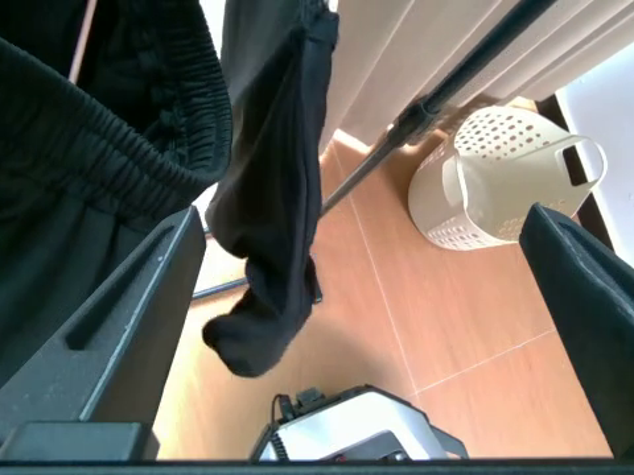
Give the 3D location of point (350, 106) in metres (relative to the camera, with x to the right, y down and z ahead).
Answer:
(0.083, -0.321, 1.045)

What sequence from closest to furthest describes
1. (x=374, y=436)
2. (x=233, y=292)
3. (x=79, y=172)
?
(x=79, y=172)
(x=374, y=436)
(x=233, y=292)

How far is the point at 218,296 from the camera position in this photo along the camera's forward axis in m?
1.191

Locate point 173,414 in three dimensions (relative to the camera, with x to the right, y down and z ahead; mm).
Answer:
(-367, 457, 1110)

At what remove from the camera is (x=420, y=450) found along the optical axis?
983 mm

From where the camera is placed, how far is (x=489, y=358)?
1.334 meters

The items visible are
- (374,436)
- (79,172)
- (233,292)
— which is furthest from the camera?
(233,292)

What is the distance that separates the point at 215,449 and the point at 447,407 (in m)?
0.671

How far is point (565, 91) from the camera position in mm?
1480

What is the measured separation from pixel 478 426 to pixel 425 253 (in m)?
0.549

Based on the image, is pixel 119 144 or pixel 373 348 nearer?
pixel 119 144

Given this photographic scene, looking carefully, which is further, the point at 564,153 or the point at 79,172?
the point at 564,153

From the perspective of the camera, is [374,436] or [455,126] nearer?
[374,436]

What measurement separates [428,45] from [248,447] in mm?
1050

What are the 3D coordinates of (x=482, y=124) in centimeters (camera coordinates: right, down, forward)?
(47.8, -32.5, 121.2)

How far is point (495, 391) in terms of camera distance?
1.315 m

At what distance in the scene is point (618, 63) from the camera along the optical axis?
4.245 ft

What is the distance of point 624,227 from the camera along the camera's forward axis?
1.430 m

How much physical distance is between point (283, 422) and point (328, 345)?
11.90 inches

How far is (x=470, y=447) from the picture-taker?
124.7 cm

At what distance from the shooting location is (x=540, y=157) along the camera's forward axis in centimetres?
124.1

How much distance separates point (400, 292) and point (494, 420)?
0.491 metres

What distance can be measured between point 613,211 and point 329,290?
3.433 ft
